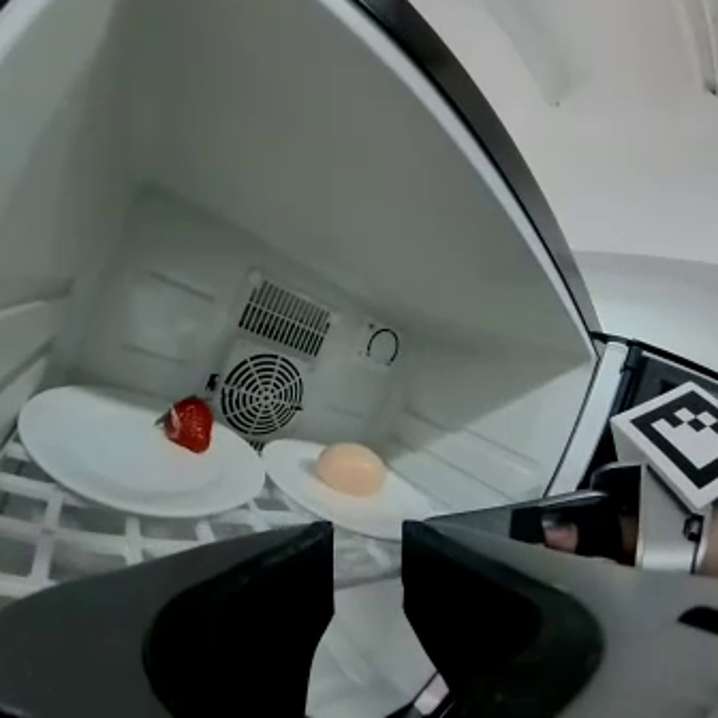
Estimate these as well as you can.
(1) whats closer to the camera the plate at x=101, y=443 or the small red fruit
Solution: plate
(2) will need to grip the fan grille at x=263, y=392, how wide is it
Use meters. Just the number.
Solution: 0.076
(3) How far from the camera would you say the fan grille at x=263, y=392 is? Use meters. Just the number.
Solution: 0.282
